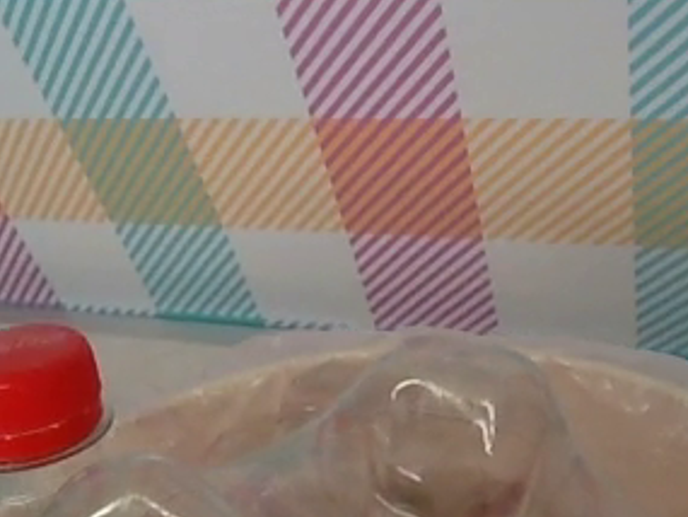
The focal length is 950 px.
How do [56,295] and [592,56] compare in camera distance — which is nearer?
[592,56]

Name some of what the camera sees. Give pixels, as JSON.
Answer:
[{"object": "clear bottle", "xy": [421, 457]}]

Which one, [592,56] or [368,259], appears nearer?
[592,56]

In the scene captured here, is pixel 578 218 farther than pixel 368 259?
No

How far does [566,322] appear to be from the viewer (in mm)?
589

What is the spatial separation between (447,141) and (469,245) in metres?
0.078

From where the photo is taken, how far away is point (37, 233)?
69.6 cm

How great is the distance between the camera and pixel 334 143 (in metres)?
0.546

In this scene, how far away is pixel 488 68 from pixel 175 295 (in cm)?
32.1

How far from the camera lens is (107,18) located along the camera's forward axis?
53.2 cm

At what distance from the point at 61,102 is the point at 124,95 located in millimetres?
47

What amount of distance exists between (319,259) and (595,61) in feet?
0.768

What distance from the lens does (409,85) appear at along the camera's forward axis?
1.640ft

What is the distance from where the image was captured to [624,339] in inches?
23.00

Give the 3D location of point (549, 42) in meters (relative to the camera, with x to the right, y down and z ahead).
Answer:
(0.098, -0.103, 0.456)

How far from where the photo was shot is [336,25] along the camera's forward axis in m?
0.488

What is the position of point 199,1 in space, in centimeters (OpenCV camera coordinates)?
(-7.5, -13.3, 50.4)

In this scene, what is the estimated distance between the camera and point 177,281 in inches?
27.05
